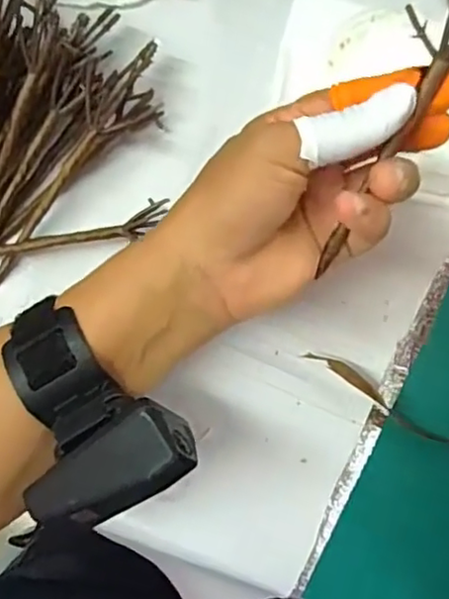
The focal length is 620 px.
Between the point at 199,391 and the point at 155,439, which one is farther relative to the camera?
the point at 199,391

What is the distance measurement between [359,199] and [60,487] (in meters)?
0.162

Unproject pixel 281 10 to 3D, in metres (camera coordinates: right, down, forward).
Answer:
(0.033, -0.167, 0.369)

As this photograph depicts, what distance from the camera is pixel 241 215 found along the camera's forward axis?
0.792 ft

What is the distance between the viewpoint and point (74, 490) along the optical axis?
24.6cm

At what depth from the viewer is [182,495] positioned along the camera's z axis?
312mm

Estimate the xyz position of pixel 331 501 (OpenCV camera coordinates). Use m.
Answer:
(0.054, 0.101, 0.313)

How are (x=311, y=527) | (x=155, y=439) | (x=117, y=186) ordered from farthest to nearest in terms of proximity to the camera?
(x=117, y=186), (x=311, y=527), (x=155, y=439)

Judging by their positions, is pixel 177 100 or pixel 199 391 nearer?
pixel 199 391

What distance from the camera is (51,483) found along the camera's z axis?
248 millimetres

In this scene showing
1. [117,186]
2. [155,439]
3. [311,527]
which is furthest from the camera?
[117,186]

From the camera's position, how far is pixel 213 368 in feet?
1.061

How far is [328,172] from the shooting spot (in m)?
0.282

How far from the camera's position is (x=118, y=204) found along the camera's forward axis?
0.344 metres

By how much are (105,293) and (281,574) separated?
166 mm

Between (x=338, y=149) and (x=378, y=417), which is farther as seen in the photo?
(x=378, y=417)

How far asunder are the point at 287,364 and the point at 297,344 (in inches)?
0.49

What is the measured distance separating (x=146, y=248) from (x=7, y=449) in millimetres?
102

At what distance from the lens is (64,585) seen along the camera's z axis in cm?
43.2

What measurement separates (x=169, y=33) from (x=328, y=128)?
0.557 ft

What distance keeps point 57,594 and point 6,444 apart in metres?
0.229

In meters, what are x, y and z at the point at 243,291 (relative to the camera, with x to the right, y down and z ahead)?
(0.008, -0.003, 0.260)

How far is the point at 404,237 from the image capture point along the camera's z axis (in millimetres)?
344
